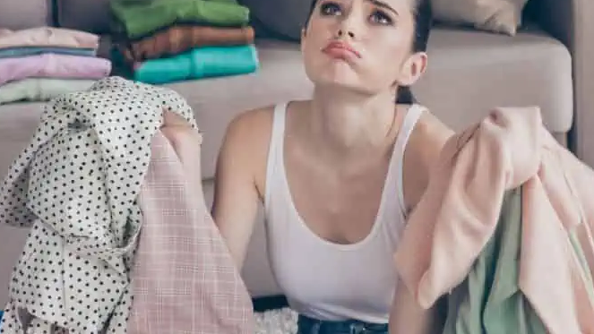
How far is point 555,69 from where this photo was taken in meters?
3.09

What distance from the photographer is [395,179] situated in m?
2.20

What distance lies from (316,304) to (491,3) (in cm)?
112

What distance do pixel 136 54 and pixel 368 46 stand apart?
0.96 m

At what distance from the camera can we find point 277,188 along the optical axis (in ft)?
7.35

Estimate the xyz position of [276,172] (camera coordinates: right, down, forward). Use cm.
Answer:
(-3, 1, 225)

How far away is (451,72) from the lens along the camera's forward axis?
3038mm

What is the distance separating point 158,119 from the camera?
220 centimetres

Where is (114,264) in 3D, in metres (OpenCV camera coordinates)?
(-0.24, 0.13, 2.18)

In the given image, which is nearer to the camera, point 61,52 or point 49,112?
point 49,112

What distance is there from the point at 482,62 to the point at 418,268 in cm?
111

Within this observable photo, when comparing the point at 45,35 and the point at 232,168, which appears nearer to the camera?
the point at 232,168

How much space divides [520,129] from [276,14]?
4.36ft

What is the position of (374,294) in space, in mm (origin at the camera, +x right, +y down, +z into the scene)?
(106, 172, 2217)

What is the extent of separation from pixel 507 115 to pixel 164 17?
1180 mm

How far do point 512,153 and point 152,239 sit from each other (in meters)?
0.50

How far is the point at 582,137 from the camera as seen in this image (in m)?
3.15

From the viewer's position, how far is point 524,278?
1971mm

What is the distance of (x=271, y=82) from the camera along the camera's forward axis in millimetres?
2999

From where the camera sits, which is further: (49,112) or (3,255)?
(3,255)

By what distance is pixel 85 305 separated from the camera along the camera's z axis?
2159mm
